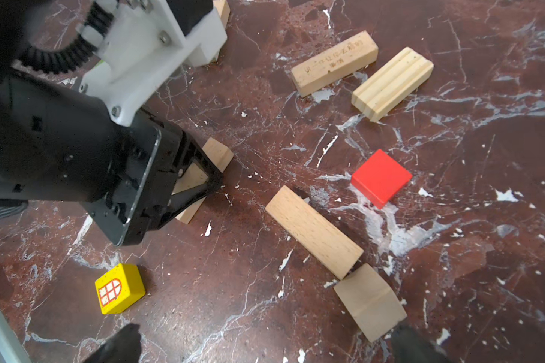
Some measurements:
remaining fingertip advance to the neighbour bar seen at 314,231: 94mm
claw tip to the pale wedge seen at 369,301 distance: 96mm
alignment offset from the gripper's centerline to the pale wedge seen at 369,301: 68mm right, 43mm down
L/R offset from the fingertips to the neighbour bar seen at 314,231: 40mm right
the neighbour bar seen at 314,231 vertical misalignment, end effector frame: 22mm down
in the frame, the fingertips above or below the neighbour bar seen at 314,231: below
